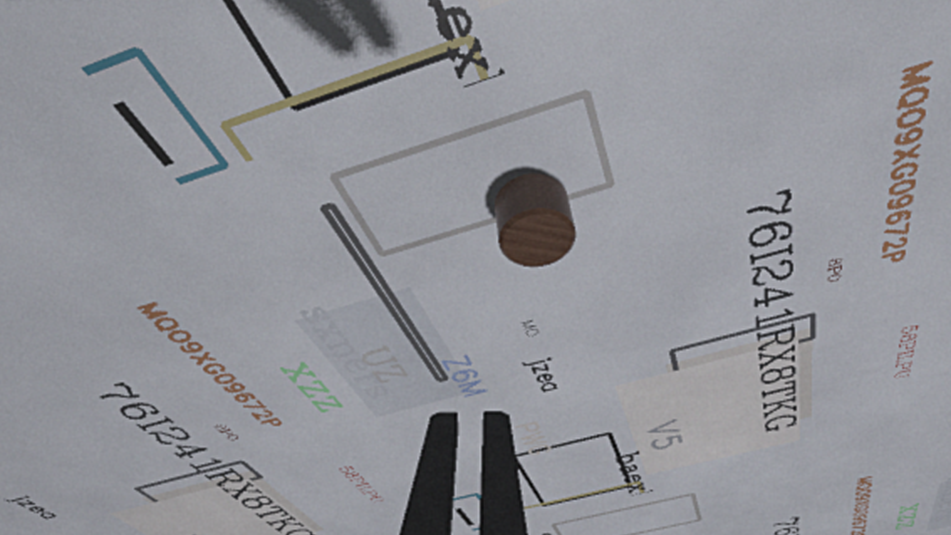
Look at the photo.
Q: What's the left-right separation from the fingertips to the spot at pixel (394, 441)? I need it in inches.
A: Estimate: 1.8 in to the left.
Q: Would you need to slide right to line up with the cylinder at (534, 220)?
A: Yes
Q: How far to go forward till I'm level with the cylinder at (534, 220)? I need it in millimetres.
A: 101 mm forward.
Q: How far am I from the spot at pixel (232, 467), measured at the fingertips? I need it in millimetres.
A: 260 mm.
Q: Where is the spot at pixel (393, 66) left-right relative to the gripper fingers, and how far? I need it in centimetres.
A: Close to 2.5 cm to the left.
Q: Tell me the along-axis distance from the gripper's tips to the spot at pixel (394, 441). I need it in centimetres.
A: Around 15.5 cm forward.
